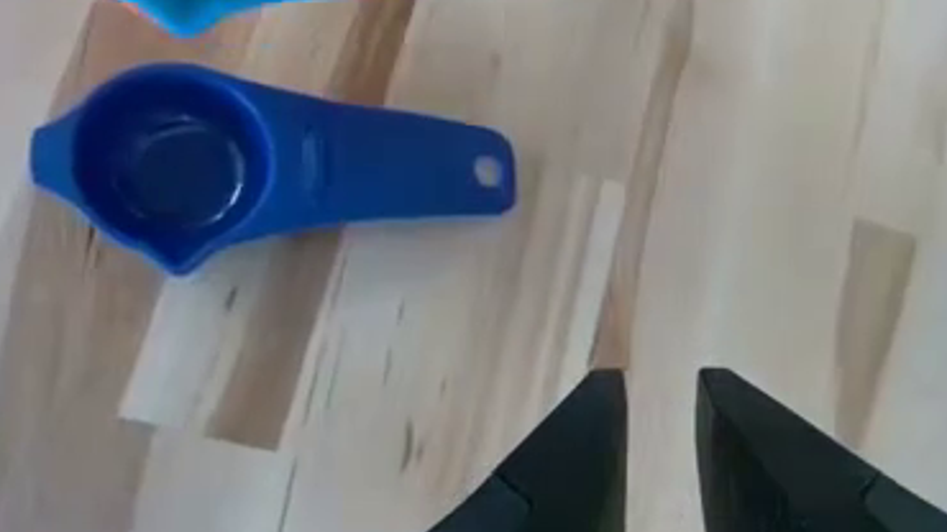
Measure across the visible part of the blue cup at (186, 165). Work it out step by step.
True size ~ 10.8 cm
Edges: (49, 191), (439, 118)
Size in the image = sqrt((439 - 49)**2 + (191 - 118)**2) = 397 px
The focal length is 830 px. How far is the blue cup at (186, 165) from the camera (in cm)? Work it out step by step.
Distance = focal length * true size / size in the image = 830 * 10.8 / 397 = 22.6 cm
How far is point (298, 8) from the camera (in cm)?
26.4
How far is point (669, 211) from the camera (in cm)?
29.9
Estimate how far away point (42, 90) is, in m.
0.237
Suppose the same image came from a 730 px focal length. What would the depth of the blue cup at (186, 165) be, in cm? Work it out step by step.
Distance = focal length * true size / size in the image = 730 * 10.8 / 397 = 19.9 cm
